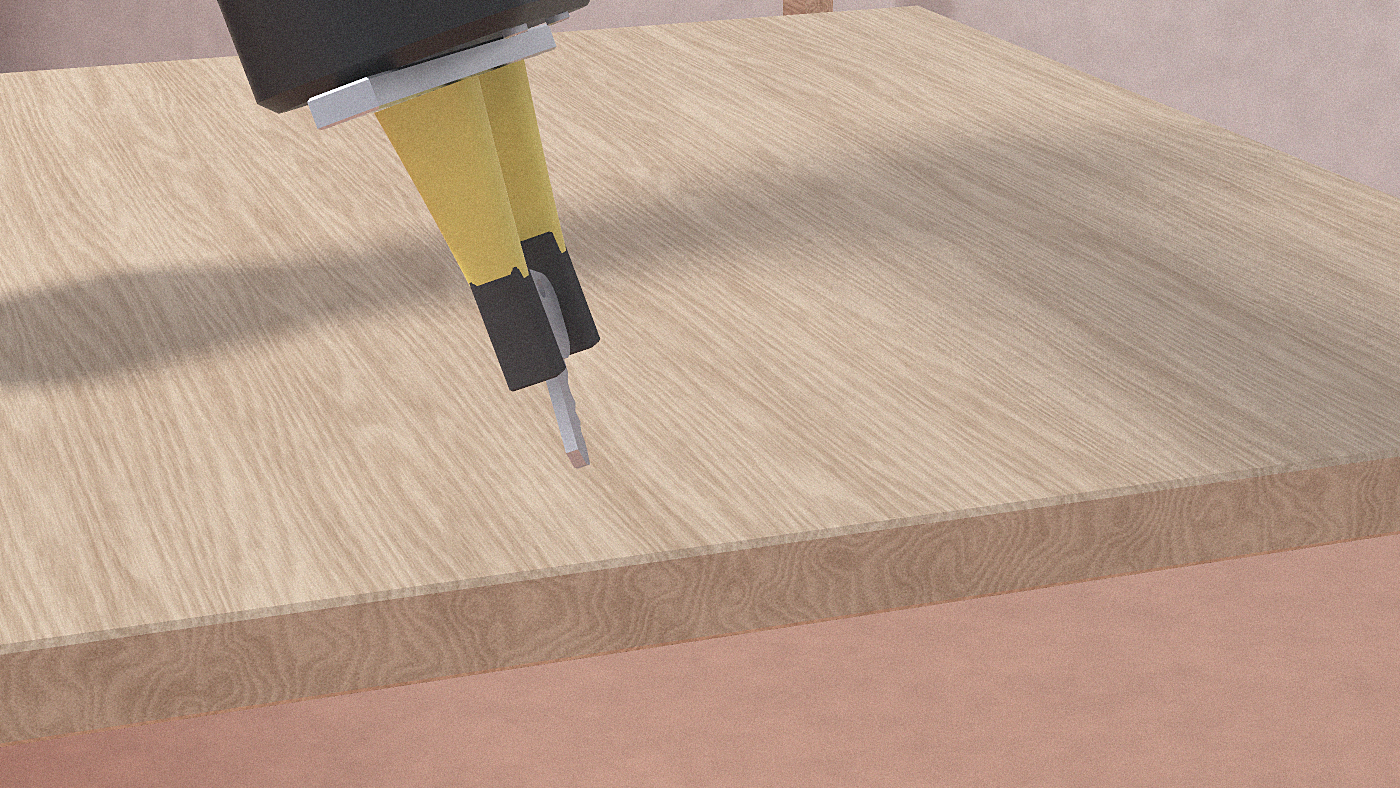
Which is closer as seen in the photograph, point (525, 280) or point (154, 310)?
point (525, 280)

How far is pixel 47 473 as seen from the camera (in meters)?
0.82

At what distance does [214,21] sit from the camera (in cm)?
498.6

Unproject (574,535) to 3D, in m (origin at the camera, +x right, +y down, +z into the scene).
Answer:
(-0.036, 0.041, 0.764)

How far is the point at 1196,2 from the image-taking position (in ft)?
12.99

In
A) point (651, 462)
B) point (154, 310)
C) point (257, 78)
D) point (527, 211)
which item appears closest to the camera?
point (257, 78)

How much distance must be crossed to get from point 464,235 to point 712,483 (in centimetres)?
29.5

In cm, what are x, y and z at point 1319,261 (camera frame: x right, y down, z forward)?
(24.1, -5.1, 103.3)

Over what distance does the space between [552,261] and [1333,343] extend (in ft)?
1.51

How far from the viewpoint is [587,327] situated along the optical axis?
1.809ft

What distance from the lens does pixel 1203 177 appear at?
116.3 centimetres

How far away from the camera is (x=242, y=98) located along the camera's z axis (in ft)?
4.39

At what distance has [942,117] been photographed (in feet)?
4.21

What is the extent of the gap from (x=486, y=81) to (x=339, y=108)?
0.254 feet

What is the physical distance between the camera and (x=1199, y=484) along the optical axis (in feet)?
2.64

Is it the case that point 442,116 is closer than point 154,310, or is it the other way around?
point 442,116

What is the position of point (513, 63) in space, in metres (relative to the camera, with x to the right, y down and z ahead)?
(-0.038, -0.068, 0.544)

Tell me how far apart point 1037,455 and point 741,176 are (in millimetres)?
376

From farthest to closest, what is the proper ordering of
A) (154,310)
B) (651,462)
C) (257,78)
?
(154,310) → (651,462) → (257,78)

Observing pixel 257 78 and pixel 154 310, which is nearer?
pixel 257 78

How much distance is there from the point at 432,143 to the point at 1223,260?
581mm

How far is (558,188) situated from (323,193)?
10.1 centimetres

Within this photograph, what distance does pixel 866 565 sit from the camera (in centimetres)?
77.3
